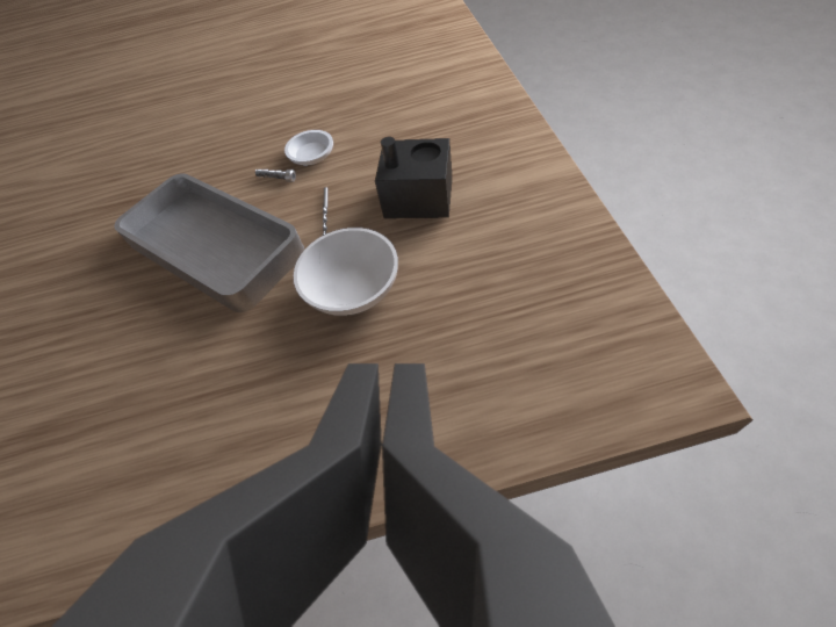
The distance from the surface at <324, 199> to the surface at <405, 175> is 0.103 meters.
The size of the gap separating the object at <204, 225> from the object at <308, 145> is 0.080 meters.
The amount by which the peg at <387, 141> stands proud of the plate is 0.025 meters.
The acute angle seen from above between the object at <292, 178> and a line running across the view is 15 deg.
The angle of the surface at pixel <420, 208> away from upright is 0 deg.
